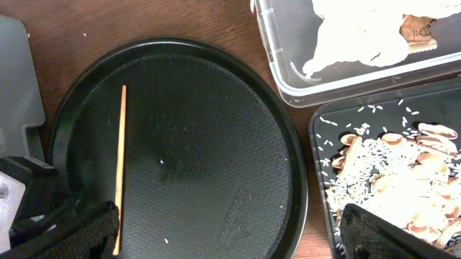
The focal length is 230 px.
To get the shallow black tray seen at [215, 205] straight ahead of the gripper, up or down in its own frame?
down

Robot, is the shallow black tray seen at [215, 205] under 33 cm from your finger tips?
yep

